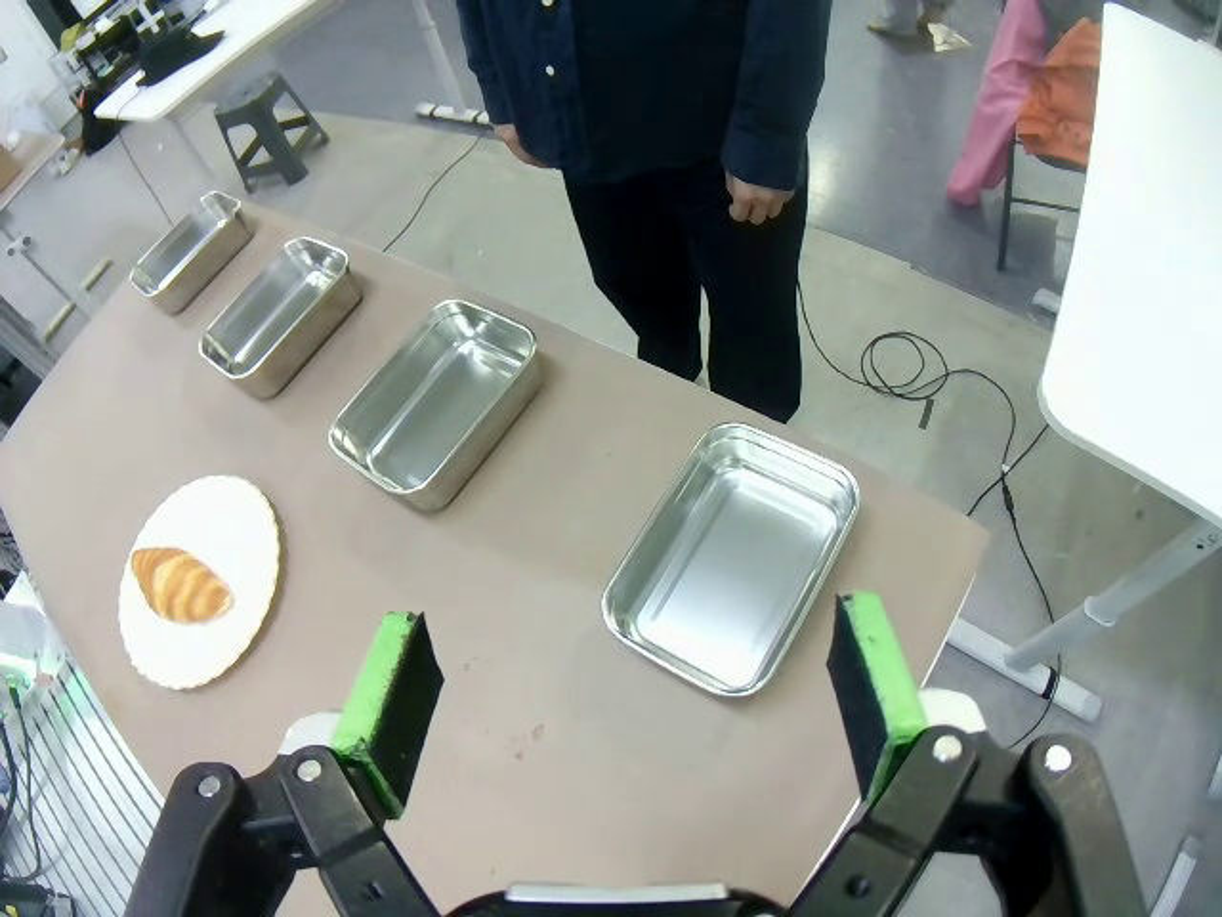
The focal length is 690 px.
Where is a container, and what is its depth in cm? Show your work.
Location: (730, 558)
Edge pixels: (653, 513), (812, 600)
Span in the image = sqrt((812 - 653)^2 + (600 - 513)^2) = 181 px
Actual span ≈ 13.1 cm
Distance = focal length * actual span / span in the image = 690 * 13.1 / 181 = 49.9 cm
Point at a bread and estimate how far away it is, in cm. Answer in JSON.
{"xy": [182, 583], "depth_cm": 55.6}
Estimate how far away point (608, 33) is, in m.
0.62
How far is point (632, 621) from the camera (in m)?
0.50
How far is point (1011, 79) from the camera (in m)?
1.43
